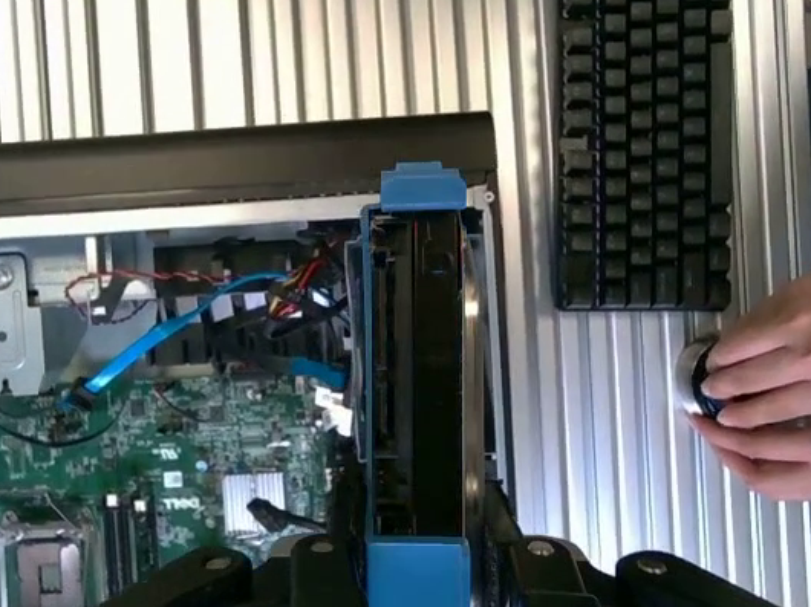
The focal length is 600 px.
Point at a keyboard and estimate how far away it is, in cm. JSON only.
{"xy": [643, 98], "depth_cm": 42.2}
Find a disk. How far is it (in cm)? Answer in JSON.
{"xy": [415, 355], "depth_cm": 13.1}
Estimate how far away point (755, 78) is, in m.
0.454
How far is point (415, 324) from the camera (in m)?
0.132
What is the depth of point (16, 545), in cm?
44.1
